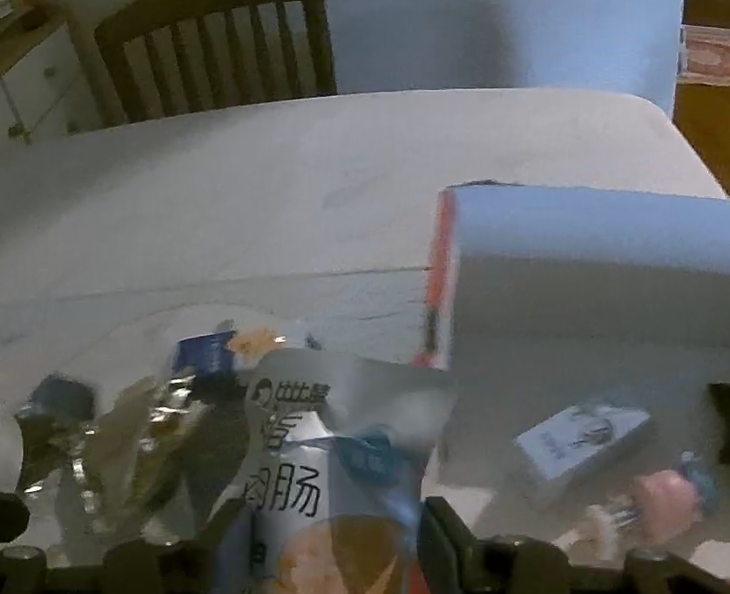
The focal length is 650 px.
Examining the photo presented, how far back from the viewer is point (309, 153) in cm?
61.2

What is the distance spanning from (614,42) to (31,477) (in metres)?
1.317

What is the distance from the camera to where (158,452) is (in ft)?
1.100

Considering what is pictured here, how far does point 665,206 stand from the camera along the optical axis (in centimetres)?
32.6

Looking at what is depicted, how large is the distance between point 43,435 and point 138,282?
165 millimetres

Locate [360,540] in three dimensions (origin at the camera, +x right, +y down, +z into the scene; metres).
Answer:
(-0.001, 0.050, 0.129)

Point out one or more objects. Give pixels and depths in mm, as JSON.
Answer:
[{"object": "snack pouch", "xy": [327, 489], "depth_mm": 133}, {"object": "orange shoebox", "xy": [684, 280], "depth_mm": 351}, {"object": "desk", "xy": [266, 184], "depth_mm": 585}]

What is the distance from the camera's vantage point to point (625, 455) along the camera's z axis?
331 millimetres

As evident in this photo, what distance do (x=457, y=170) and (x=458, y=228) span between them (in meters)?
0.222

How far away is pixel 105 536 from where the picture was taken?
315mm

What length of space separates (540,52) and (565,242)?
1.061 metres

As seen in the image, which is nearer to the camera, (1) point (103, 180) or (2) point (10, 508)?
(2) point (10, 508)

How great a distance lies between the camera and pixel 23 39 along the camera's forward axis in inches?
43.79

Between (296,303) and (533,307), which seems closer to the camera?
(533,307)

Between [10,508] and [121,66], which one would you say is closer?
[10,508]

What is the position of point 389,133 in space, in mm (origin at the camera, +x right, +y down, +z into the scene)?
(25, -160, 622)

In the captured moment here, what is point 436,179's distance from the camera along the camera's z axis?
55.4cm

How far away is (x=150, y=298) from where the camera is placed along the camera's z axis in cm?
49.0
